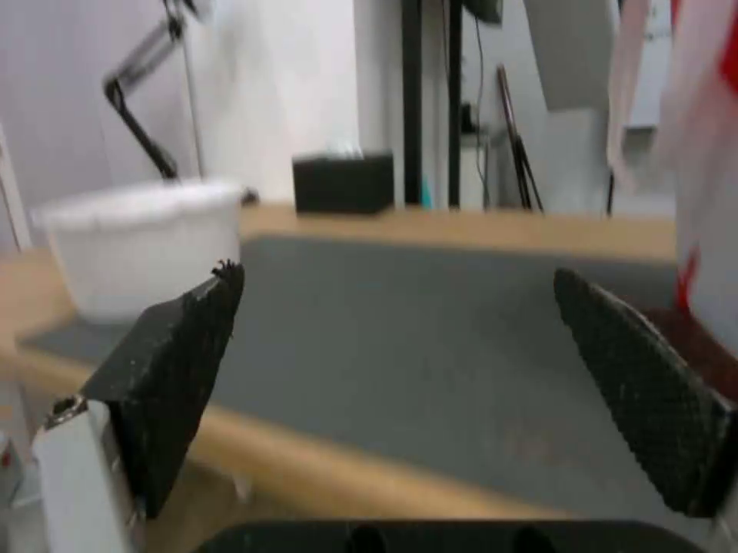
**Point (184,153): how much farther than the bag at (704,154) (m)?**
0.871

**Could you work out the distance between the bag at (704,154) and point (184,153) (m)?**
1.175

**Am I right that point (310,319) is closer to the camera than point (585,232), or not? Reply YES or NO.**
YES

**For this image, is point (460,438) less than 0.44 metres away from the camera? Reply YES or NO.**
YES

**Of point (696,457) and point (284,385), which lies nearer to the camera?**
point (696,457)

**how far is it point (460,438) to point (585,232)
Report lengths in m.**
0.485

